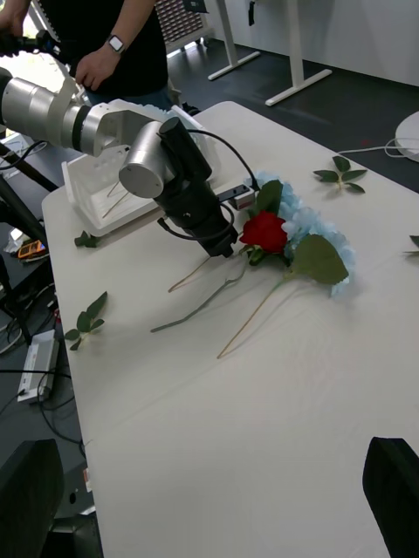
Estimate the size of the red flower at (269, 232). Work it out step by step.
True size ≈ 7.9 cm
Endpoints: (245, 224), (286, 238)
Apparent size = √((286 - 245)² + (238 - 224)²) = 43 px
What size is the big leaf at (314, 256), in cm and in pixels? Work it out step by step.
True size ≈ 8.6 cm
Endpoints: (296, 249), (347, 270)
Apparent size = √((347 - 296)² + (270 - 249)²) = 55 px
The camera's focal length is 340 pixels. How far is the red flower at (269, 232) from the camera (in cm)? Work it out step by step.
Distance = focal length × true size / apparent size = 340 × 7.9 / 43 = 62.5 cm
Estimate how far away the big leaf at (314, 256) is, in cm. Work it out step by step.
Distance = focal length × true size / apparent size = 340 × 8.6 / 55 = 53.2 cm
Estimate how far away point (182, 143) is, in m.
0.48
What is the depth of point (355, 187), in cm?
70.2
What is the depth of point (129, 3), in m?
1.04
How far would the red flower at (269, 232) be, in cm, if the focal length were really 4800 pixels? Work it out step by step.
Distance = focal length × true size / apparent size = 4800 × 7.9 / 43 = 881.9 cm
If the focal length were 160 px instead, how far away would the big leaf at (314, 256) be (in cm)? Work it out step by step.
Distance = focal length × true size / apparent size = 160 × 8.6 / 55 = 25.0 cm
